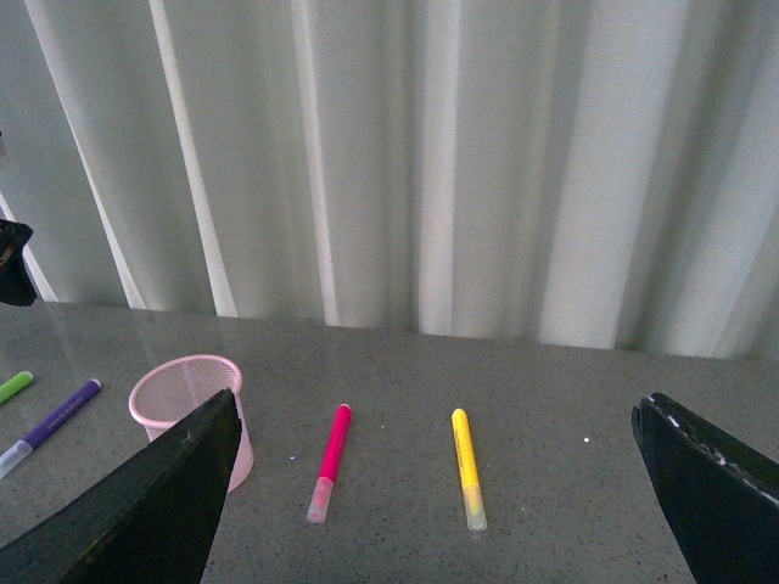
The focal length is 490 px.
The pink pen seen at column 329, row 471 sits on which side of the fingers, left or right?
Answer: Pretty sure it's left.
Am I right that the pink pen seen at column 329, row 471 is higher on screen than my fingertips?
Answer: No.
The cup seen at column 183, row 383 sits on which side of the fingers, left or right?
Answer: Pretty sure it's left.
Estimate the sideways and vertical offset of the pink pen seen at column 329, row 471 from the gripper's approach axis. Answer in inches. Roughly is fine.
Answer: You'd move 3 inches left and 12 inches down.
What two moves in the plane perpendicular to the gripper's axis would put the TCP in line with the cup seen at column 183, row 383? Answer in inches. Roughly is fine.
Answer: Go 8 inches left and 9 inches down.
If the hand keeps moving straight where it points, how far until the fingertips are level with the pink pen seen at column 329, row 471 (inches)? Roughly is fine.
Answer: Close to 9 inches.
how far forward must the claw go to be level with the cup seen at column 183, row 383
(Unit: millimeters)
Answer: Looks like 269 millimeters.
